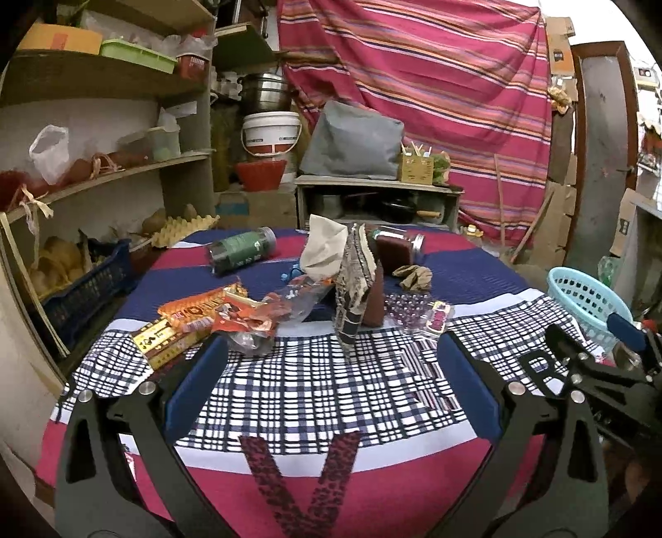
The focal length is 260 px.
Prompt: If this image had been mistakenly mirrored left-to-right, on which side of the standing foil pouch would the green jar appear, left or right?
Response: right

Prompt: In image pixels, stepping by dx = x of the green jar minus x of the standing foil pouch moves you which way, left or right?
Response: left

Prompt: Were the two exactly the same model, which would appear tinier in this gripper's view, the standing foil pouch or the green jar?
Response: the green jar

